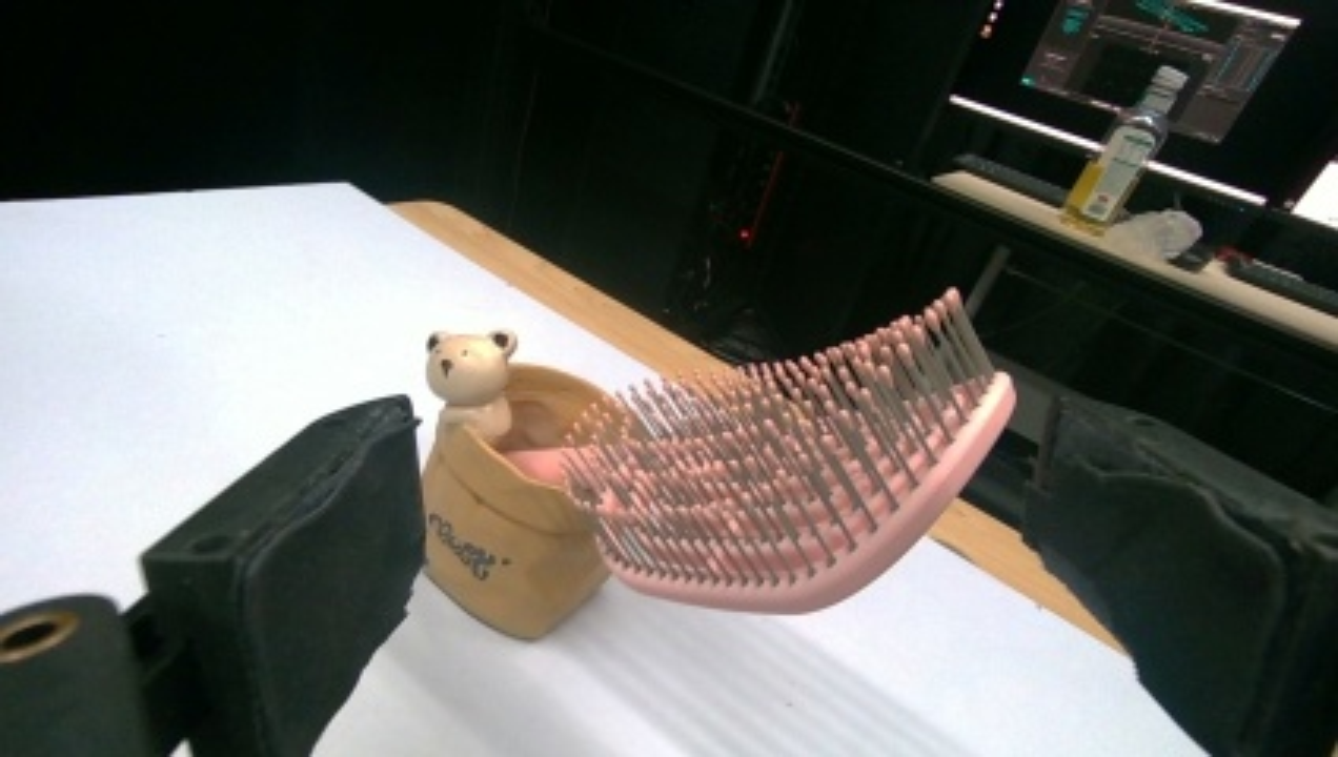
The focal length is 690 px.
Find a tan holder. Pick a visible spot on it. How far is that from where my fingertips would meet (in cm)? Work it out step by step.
Where the fingertips would meet: at (721, 431), depth ~ 11.2 cm
Tan holder: at (519, 569), depth ~ 23.5 cm
Ahead = object depth - fingertip depth = 23.5 - 11.2 = 12.3 cm
Right of the fingertips ~ -5.9 cm
Down from the fingertips ~ 5.7 cm
Total distance = sqrt(ahead**2 + right**2 + down**2) = sqrt(12.3**2 + (-5.9)**2 + 5.7**2) = 14.8 cm
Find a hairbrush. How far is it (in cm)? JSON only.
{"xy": [758, 477], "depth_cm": 13.7}
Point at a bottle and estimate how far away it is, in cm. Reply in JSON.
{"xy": [1102, 187], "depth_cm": 106.2}
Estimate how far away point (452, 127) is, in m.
1.399
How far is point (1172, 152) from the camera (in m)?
1.277
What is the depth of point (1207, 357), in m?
1.403
